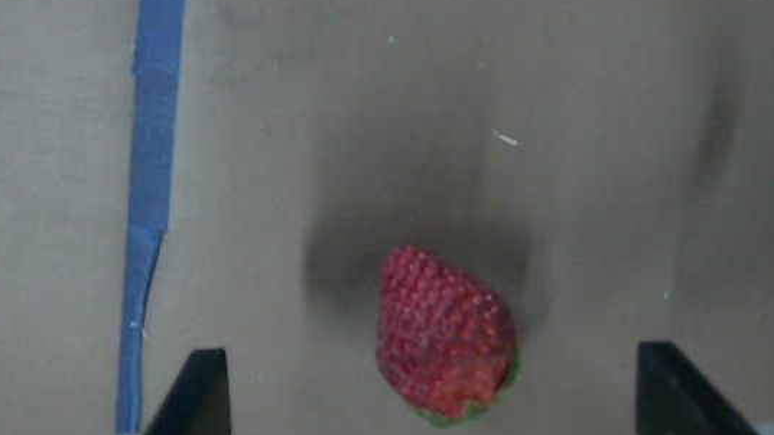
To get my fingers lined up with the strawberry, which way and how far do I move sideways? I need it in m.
right: 0.003
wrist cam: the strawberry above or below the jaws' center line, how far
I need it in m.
up: 0.013
